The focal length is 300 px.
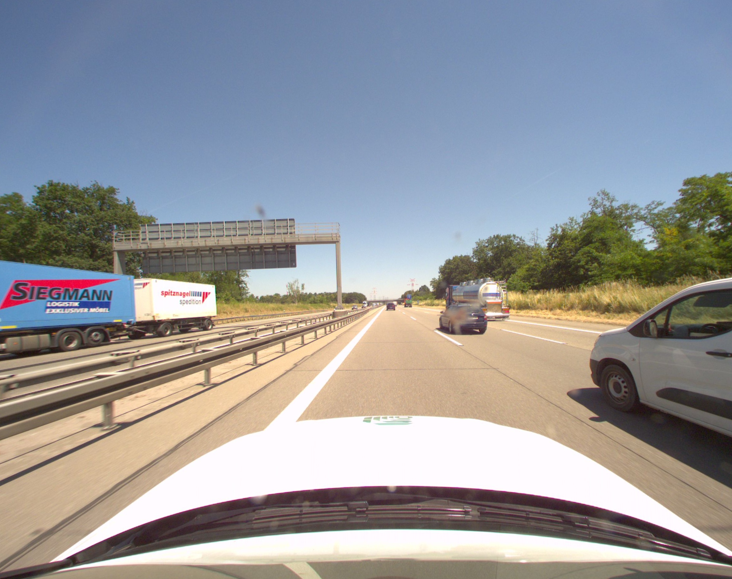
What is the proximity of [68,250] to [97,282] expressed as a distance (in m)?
28.9

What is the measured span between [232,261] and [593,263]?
40.6m

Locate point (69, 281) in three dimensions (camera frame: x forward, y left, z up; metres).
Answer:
(15.95, 14.48, 0.37)

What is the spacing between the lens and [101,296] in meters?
17.4

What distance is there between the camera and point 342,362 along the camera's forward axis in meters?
7.93

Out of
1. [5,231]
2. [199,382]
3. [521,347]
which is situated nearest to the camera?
[199,382]

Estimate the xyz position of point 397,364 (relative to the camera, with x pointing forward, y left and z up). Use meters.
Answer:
(7.38, -0.80, -1.83)

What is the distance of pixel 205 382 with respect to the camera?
5.98 meters

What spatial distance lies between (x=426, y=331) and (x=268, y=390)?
11956 millimetres

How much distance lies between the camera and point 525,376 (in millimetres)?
5931

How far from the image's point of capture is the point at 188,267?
29.6 m

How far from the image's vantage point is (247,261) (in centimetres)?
2928

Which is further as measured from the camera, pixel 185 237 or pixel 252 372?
pixel 185 237

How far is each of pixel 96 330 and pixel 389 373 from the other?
17984 millimetres

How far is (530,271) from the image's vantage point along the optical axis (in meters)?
55.3

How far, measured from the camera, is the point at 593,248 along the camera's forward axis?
35482 millimetres

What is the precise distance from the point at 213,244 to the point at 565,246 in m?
43.3

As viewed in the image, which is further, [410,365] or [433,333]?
[433,333]

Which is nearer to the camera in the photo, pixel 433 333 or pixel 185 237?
pixel 433 333

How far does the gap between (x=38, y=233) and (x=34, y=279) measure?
96.9 ft

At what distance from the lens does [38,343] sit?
14437 millimetres

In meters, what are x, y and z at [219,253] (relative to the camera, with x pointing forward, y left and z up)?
(29.41, 13.48, 3.23)

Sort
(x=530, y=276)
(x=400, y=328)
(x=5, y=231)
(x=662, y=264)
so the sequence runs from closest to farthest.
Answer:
1. (x=400, y=328)
2. (x=662, y=264)
3. (x=5, y=231)
4. (x=530, y=276)
